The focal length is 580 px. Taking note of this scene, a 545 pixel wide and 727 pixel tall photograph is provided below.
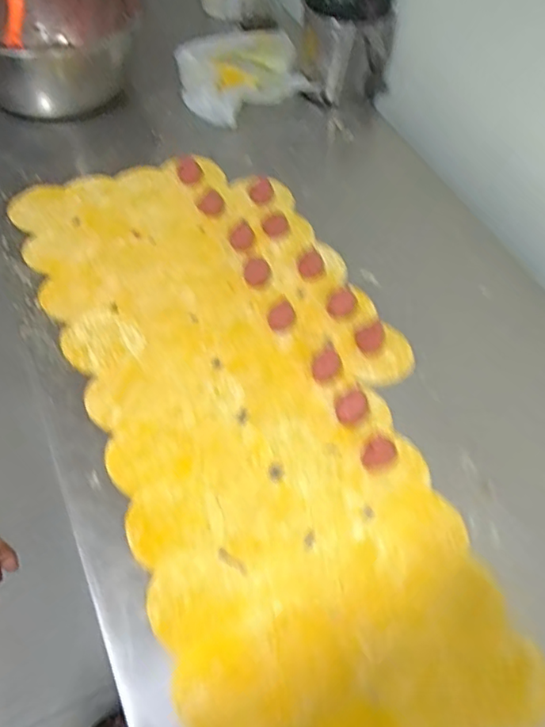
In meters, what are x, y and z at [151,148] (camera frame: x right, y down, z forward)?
(-0.179, -0.318, 0.858)

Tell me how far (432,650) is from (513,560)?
0.373 feet

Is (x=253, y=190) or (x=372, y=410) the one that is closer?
(x=372, y=410)

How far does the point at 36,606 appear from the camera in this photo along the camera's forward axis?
1.182 metres

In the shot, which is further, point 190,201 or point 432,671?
point 190,201

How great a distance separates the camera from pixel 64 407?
58.1 cm

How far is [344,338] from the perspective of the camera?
652 millimetres

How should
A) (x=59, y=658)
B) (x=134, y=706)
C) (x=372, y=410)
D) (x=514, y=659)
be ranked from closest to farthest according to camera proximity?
(x=134, y=706) → (x=514, y=659) → (x=372, y=410) → (x=59, y=658)

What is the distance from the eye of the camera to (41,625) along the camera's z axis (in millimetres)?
1173

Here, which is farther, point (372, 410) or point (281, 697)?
point (372, 410)

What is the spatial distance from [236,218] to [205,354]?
21.4cm

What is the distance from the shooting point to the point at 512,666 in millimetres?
475

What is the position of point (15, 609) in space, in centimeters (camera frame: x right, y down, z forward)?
(-51.8, 49.5, 116.8)

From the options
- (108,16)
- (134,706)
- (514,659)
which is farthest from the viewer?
(108,16)

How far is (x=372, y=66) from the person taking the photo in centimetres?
86.0

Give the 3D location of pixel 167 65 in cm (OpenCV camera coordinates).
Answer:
(-16.3, -46.4, 90.2)

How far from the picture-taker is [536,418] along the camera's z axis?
59.6cm

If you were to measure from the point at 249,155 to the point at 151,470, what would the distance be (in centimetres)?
50.9

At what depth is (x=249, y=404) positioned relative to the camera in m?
0.598

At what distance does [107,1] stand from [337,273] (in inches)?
23.18

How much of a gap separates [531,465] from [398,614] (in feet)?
0.666

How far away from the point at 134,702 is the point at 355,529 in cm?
22.9

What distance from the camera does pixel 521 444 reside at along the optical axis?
584mm
